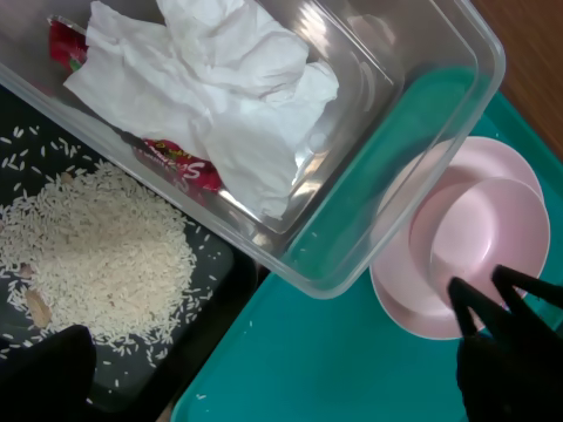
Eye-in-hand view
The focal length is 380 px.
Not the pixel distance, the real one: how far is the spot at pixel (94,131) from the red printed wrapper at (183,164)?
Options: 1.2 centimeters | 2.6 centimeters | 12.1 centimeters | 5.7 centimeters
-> 5.7 centimeters
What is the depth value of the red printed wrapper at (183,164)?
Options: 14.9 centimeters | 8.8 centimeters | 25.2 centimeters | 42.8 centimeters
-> 25.2 centimeters
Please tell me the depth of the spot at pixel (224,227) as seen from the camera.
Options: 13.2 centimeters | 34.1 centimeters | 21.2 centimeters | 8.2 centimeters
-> 21.2 centimeters
